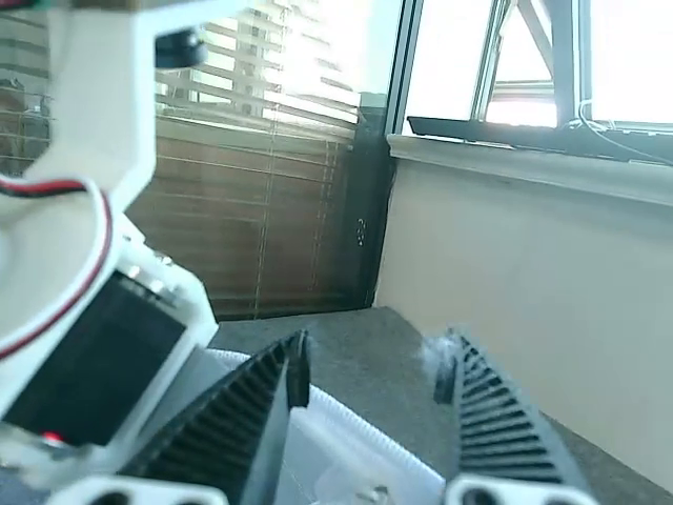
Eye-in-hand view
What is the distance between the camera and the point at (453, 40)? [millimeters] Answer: 726 mm
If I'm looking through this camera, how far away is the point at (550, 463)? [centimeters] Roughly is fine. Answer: 8 cm
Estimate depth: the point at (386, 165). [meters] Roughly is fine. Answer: 0.71 m
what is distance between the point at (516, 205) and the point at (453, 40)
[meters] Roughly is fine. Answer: 0.33 m
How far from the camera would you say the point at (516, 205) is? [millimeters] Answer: 532 mm
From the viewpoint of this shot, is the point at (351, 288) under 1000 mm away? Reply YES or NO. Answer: YES
